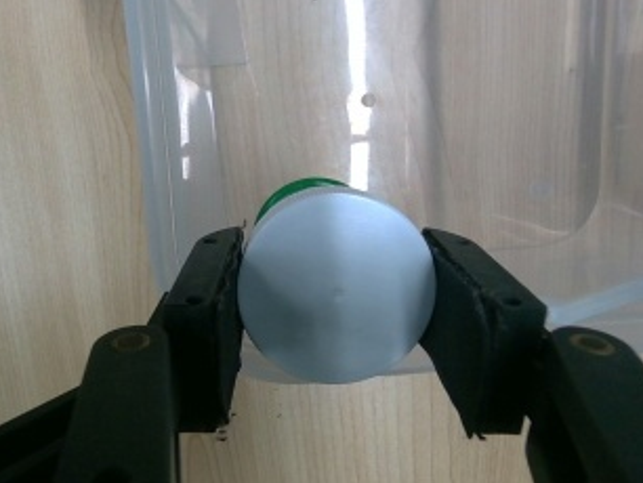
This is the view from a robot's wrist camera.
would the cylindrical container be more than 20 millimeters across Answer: Yep.
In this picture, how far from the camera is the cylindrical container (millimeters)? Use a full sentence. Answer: In this image, the depth of the cylindrical container is roughly 85 millimeters.
